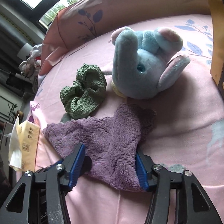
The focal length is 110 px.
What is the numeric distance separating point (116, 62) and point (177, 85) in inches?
3.37

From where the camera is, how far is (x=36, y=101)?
1.058 feet

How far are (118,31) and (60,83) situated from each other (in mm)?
230

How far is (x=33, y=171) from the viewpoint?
17.8 centimetres

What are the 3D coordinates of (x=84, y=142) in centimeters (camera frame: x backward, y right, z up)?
(-13.2, -3.4, -3.8)

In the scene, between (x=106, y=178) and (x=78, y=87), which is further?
(x=78, y=87)

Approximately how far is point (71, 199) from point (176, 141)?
158 millimetres

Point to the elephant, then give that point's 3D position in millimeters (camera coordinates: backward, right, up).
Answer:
(143,63), at (-98, 32, 48)

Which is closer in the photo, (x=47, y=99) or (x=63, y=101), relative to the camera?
(x=63, y=101)

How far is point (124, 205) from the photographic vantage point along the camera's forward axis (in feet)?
0.29

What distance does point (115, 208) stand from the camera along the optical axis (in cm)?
8.9

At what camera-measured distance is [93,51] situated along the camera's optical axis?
0.922 ft

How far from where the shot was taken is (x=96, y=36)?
0.39 m

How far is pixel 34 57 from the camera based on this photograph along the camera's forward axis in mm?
417

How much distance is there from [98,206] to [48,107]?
0.850 ft

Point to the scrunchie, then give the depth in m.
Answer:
[84,91], 0.180 m

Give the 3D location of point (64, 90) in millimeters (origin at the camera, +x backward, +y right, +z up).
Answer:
(-184, -84, 38)

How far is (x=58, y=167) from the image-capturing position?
0.07m

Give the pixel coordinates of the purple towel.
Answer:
[108, 141]

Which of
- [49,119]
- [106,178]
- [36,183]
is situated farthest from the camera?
[49,119]
